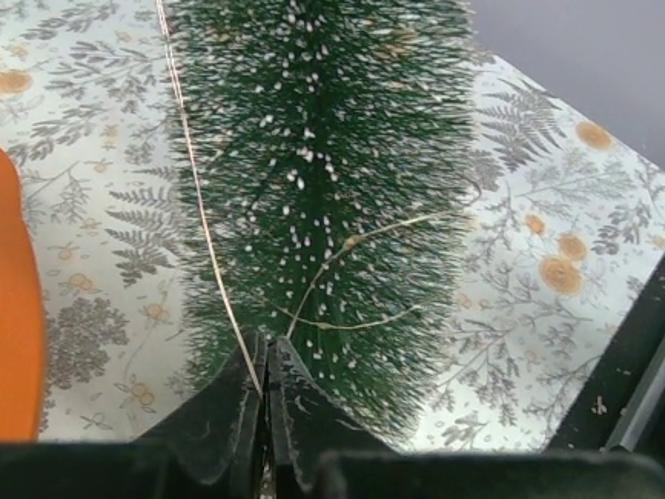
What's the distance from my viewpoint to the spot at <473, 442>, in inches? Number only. 17.0
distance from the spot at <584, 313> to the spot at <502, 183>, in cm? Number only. 14.7
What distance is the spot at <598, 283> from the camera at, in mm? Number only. 560
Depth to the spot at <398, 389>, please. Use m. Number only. 0.229
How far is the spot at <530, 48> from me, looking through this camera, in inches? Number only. 28.9
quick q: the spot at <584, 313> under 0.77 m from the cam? yes
